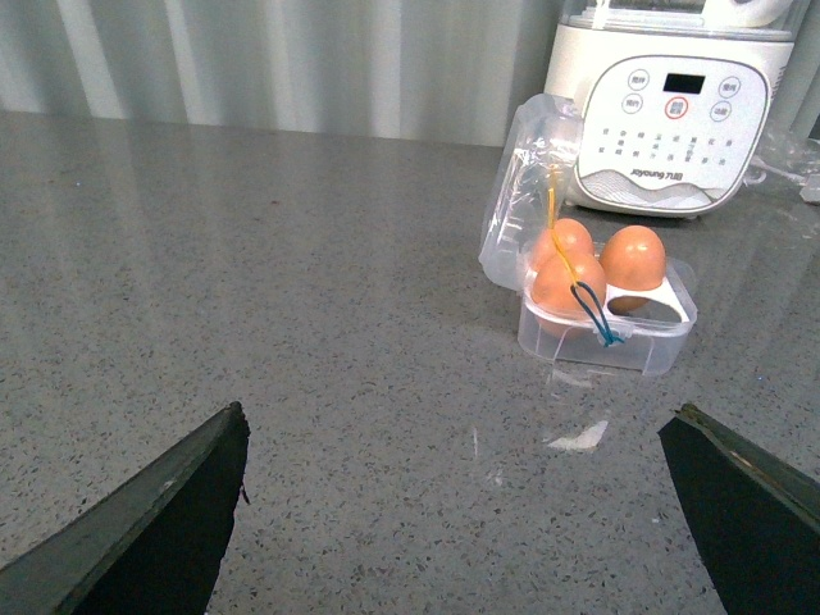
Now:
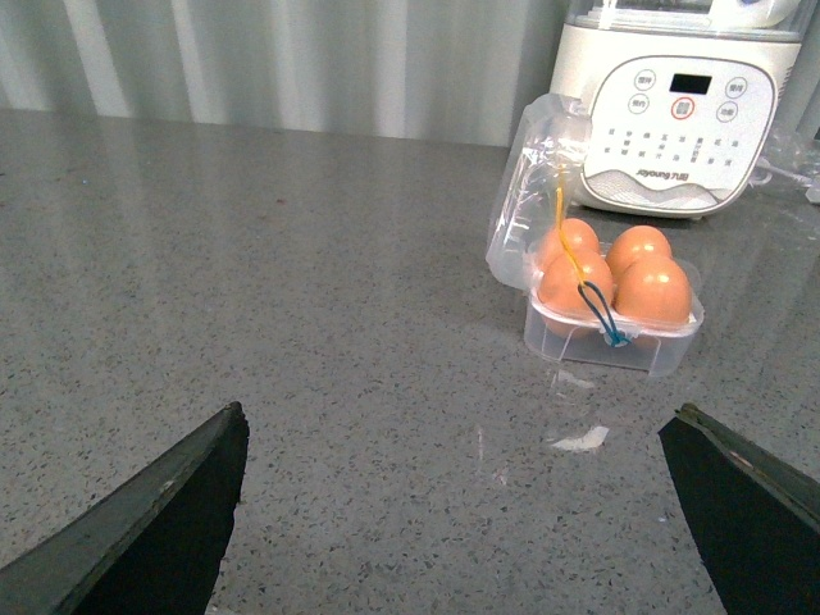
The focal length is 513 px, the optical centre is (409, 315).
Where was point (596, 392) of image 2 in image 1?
[590, 393]
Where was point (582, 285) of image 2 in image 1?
[575, 285]
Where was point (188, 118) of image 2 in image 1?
[183, 119]
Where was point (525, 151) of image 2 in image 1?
[517, 152]
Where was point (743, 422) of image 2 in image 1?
[737, 421]
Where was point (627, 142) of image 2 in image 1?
[621, 142]
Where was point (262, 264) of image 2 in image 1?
[255, 266]
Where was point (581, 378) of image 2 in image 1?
[574, 378]
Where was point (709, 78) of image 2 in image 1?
[702, 78]
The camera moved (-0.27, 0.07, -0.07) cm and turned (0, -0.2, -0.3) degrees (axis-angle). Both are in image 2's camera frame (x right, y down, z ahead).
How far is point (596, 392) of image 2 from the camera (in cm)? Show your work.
Match in image 1: (590, 393)
Lens distortion: small
Corrected for the turn = (590, 393) rotated by (0, 0.2, 0.3) degrees = (592, 394)
Disparity in x = 592 − 596 = -4 px, too small to triangulate
Depth by eye ≈ 28.8 cm
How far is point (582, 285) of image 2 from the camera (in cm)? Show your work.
Match in image 1: (575, 285)
Lens distortion: small
Corrected for the turn = (575, 285) rotated by (0, 0.2, 0.3) degrees = (577, 286)
Disparity in x = 577 − 582 = -5 px, too small to triangulate
Depth by eye ≈ 29.0 cm
